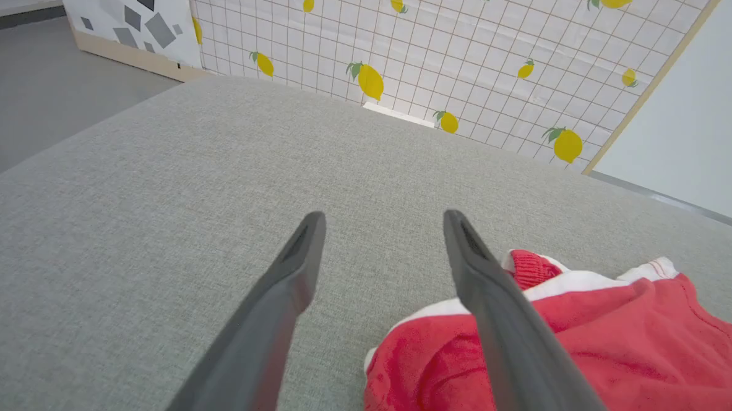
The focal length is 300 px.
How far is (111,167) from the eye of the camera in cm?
24.3

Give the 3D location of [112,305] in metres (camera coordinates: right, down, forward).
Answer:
(-0.139, 0.055, 0.165)

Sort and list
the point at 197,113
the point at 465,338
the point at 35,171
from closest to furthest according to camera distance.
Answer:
1. the point at 465,338
2. the point at 35,171
3. the point at 197,113

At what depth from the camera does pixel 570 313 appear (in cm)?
16.9

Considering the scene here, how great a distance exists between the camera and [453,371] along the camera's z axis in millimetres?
138

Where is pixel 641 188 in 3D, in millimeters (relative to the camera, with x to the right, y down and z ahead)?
(943, -59, 987)

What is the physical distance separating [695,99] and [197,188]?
1.25m

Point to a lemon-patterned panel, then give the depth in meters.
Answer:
(442, 55), 0.759 meters

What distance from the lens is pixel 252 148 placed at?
0.28 m

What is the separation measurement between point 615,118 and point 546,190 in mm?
634

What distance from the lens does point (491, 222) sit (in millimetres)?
261

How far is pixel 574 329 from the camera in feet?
0.54

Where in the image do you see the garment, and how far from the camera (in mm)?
(646, 351), 159 mm

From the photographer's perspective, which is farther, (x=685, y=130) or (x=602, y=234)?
(x=685, y=130)

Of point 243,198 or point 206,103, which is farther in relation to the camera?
point 206,103

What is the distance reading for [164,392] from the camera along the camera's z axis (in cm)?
14.2

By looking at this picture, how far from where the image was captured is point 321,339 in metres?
0.17

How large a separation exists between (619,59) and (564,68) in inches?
4.52

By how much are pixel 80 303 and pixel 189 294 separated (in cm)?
5.6
